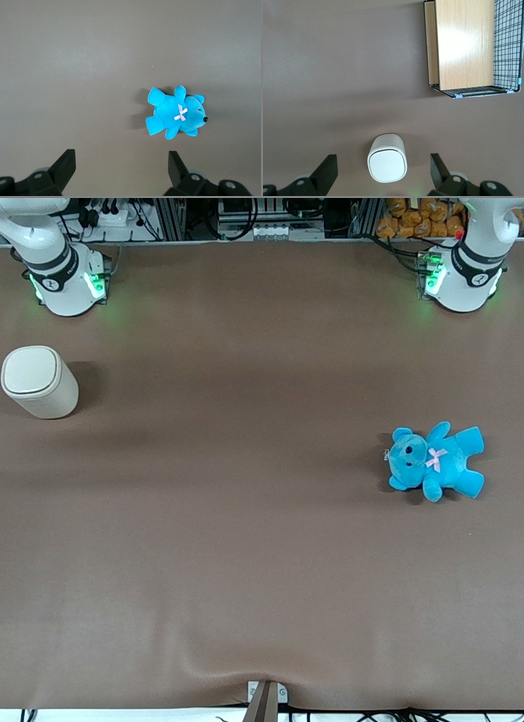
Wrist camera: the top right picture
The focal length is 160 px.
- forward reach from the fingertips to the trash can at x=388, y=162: 35.5 cm
